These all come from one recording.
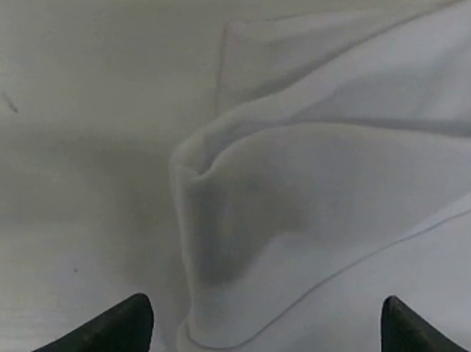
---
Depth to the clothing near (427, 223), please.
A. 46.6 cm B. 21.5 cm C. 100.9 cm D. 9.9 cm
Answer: B. 21.5 cm
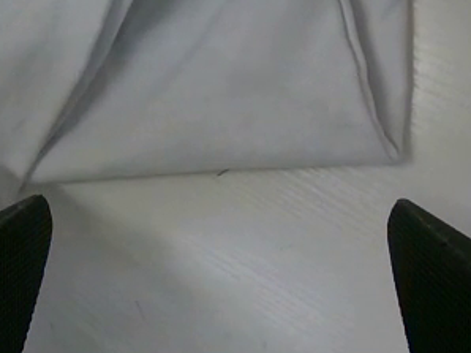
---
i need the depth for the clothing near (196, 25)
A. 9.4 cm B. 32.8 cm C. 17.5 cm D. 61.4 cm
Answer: B. 32.8 cm
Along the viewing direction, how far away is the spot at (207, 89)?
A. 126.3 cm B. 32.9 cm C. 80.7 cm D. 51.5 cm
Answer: B. 32.9 cm
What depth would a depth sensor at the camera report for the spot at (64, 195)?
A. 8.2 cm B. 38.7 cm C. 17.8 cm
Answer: B. 38.7 cm
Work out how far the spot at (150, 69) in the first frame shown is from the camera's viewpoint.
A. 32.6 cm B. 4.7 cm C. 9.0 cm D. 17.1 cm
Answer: D. 17.1 cm
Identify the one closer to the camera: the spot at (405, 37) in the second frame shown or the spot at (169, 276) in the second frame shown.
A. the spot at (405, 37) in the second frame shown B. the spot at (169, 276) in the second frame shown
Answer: A. the spot at (405, 37) in the second frame shown
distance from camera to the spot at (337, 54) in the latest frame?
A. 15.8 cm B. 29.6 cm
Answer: B. 29.6 cm
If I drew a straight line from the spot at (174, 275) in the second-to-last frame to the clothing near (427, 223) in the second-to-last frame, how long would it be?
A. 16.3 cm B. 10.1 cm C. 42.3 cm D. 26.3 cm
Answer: B. 10.1 cm
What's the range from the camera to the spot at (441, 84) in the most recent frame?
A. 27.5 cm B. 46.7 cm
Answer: A. 27.5 cm
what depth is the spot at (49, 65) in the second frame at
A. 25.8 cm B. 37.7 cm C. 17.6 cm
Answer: B. 37.7 cm
